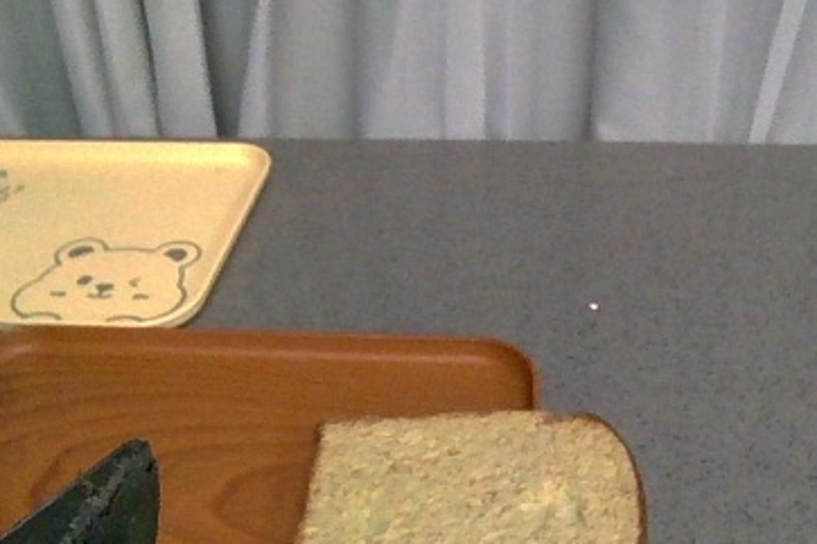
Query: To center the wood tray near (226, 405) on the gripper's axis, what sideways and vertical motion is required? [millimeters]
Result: left 128; down 225
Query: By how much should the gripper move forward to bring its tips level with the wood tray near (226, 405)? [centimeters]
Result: 29
